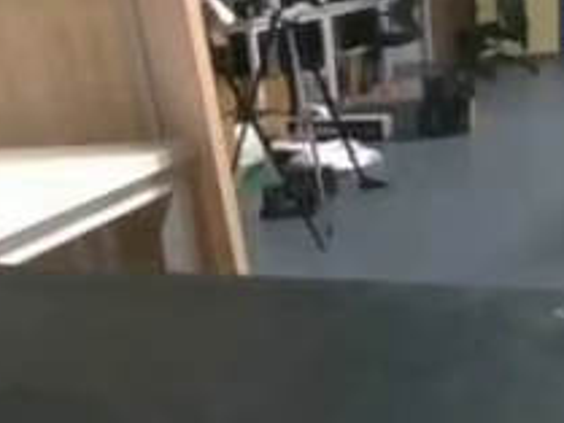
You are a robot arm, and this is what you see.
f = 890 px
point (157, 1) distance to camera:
1.42 m
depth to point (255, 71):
4.84 m
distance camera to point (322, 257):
3.46 m
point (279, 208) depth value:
4.15 m
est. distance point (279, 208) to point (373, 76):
2.39 m
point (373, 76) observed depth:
6.26 m
